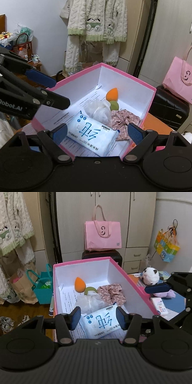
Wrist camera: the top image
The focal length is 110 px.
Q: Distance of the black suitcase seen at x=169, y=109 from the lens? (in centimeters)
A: Approximately 72.3 centimeters.
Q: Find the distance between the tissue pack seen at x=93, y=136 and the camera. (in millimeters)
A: Depth: 262 millimeters.
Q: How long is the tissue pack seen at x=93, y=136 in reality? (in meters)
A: It comes to about 0.123 meters.
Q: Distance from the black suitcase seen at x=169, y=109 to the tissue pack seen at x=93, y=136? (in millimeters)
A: Roughly 717 millimeters in a straight line.
